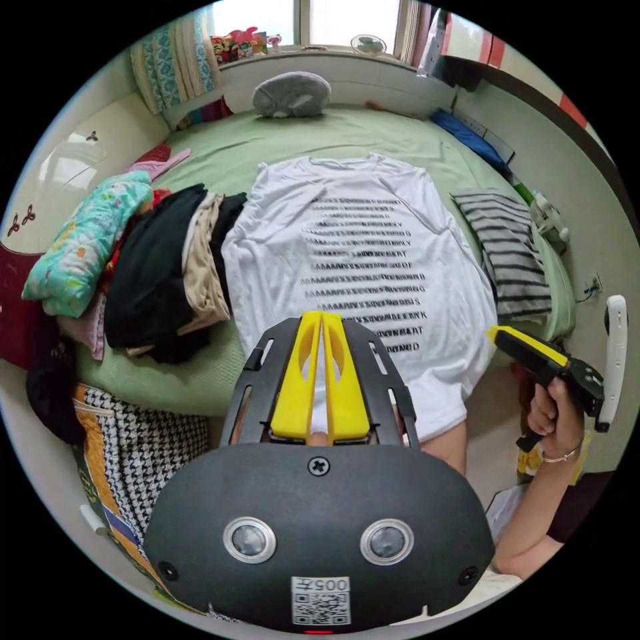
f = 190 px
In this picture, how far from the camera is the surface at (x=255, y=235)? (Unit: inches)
Somewhere near 13.9 inches.
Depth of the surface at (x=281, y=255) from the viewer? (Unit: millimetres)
Approximately 358 millimetres.
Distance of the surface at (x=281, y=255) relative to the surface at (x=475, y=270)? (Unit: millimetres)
Straight line: 462 millimetres.
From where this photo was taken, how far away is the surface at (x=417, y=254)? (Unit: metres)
It's roughly 0.382 metres from the lens.
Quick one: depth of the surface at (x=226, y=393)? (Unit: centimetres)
Roughly 32.4 centimetres.
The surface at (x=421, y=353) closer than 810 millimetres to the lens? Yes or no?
yes
